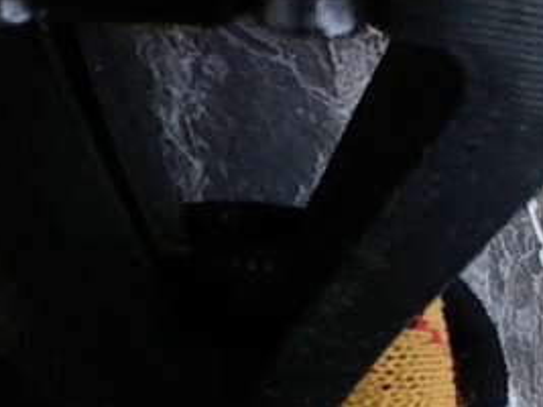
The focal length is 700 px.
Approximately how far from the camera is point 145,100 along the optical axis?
0.08 metres

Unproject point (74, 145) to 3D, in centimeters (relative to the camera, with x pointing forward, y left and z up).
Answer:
(5.6, 1.6, 0.5)

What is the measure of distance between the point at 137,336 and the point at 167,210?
0.059ft

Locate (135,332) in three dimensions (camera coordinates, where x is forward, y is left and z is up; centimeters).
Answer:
(6.4, 1.3, -1.2)

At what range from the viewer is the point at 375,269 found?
54 millimetres

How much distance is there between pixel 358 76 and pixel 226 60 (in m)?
0.03

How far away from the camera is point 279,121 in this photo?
0.12 metres

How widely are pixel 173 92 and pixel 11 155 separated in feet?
0.19

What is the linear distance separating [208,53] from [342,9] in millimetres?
73

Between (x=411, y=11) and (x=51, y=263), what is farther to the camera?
(x=51, y=263)

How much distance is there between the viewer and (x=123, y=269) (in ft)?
0.20

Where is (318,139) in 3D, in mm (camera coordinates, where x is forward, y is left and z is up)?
(122, -8, 11)

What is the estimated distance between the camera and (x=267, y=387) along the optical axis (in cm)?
6.7

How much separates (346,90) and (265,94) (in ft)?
0.06

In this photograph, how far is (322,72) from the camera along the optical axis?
4.88 inches

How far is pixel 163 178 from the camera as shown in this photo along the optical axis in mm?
80

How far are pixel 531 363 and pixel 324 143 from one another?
7.9 cm

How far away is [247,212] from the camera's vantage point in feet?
0.29

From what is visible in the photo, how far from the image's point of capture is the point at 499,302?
0.15 m
